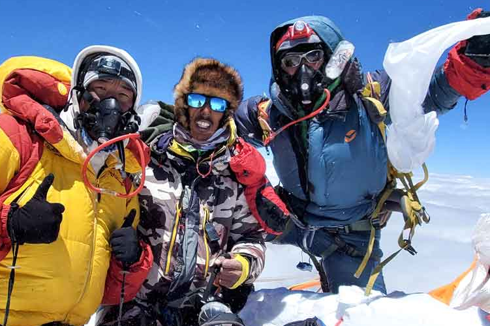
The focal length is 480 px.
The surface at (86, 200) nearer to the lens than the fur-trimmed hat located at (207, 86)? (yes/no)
yes
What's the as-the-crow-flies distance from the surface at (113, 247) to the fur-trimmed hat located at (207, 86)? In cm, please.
69.8 centimetres
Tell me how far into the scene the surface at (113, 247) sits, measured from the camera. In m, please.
1.375 metres
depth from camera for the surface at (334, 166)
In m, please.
1.965 metres
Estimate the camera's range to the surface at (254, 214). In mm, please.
1762 millimetres
